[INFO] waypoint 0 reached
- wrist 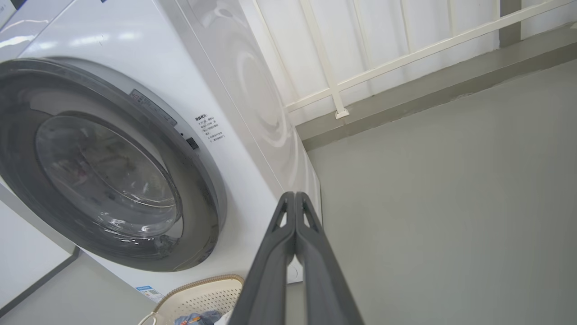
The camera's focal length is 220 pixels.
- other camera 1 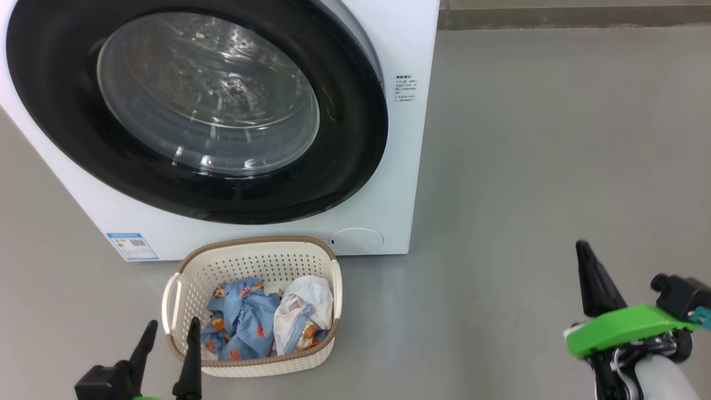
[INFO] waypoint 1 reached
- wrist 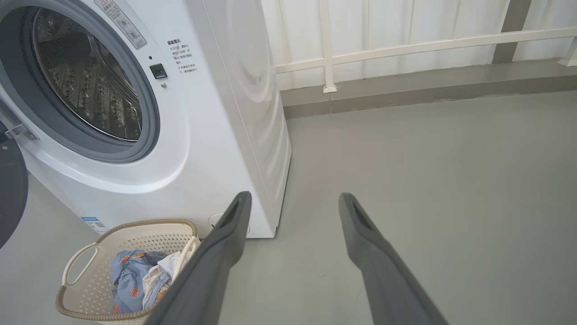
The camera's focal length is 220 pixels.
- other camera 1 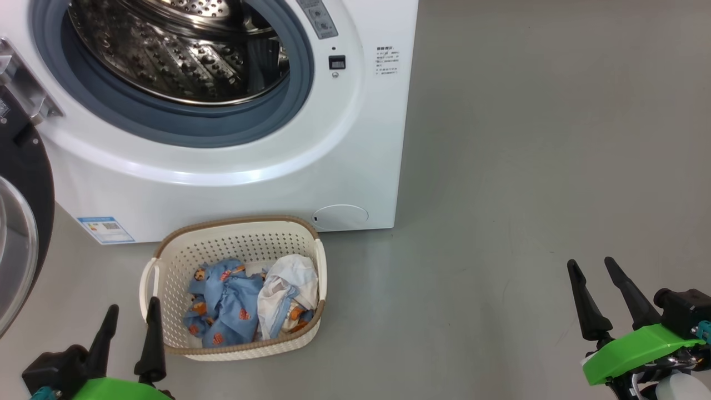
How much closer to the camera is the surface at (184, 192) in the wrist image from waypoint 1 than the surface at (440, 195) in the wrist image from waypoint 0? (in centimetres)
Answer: 12.0cm.
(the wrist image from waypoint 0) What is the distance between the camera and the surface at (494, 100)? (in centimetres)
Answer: 86.0cm.
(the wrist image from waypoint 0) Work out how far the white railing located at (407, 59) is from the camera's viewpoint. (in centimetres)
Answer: 100.9cm.
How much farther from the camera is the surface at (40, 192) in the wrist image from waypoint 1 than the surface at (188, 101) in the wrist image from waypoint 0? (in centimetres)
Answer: 70.1cm.
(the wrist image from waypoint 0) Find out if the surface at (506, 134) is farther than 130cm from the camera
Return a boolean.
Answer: False
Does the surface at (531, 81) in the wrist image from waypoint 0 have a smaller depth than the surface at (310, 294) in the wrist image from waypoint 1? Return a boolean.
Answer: False
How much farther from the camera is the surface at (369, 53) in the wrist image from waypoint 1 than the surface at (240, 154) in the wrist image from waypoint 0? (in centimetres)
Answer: 64.8cm.
